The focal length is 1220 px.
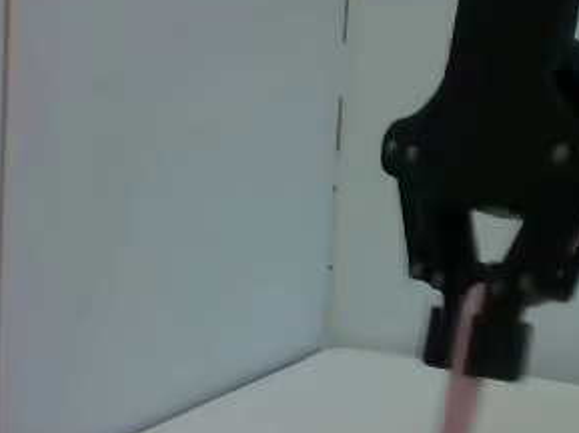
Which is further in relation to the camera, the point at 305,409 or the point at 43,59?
the point at 305,409

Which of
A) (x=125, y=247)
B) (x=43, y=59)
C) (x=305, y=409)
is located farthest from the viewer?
(x=305, y=409)

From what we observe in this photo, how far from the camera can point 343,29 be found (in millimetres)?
966

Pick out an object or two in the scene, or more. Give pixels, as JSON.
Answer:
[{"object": "pink spoon", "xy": [455, 427]}]

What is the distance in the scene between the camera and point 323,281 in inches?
38.73

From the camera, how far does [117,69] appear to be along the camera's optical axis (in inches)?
27.23

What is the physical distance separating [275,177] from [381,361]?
0.181 meters

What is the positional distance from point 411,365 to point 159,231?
0.929 feet

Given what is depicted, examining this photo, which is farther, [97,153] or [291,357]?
[291,357]

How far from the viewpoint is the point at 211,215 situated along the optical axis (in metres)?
0.810

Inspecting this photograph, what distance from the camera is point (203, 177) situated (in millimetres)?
792

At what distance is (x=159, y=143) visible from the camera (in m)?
0.740

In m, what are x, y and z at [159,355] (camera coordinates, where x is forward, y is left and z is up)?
(0.769, 0.081, -0.087)

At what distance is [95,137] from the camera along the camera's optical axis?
68.2 cm

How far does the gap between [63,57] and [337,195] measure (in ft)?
1.254

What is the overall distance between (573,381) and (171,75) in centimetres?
41.0

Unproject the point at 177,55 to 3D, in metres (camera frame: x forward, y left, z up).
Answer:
(0.747, 0.068, 0.098)

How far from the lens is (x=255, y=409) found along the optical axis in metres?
0.816
